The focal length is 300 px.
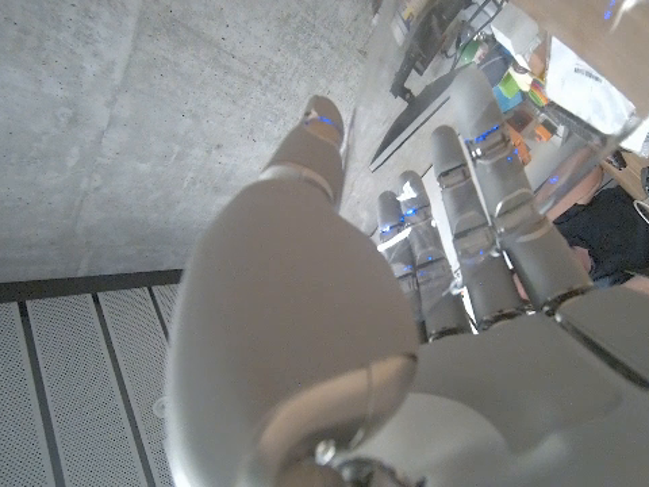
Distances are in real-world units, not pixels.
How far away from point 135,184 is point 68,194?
0.612 feet

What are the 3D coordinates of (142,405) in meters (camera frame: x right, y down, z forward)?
(-0.690, 0.578, 1.249)

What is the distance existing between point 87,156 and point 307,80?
77.0cm

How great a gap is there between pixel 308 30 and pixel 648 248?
1.311 m

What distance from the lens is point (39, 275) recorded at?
1347 mm

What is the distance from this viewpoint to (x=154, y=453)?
45.96 inches

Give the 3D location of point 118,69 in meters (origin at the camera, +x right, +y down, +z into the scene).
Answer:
(-0.554, -0.436, 0.939)

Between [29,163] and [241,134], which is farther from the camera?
[241,134]

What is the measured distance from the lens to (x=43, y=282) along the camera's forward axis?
1.376 metres

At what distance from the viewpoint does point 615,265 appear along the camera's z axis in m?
0.892

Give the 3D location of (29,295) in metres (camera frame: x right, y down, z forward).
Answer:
(-1.112, 0.188, 1.320)

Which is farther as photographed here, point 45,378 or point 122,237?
point 122,237

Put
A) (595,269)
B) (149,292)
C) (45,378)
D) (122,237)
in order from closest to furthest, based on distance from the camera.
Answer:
1. (595,269)
2. (45,378)
3. (122,237)
4. (149,292)

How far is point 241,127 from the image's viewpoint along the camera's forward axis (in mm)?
1249

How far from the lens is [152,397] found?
4.199ft

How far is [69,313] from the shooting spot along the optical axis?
4.424 feet

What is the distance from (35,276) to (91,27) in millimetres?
954

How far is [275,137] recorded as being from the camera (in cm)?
136.2

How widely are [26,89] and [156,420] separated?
3.417ft

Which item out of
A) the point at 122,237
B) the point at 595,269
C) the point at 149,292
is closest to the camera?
the point at 595,269

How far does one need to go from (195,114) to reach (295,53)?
40.1 centimetres

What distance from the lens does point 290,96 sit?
1.245 meters

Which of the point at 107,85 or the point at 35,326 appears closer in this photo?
the point at 107,85
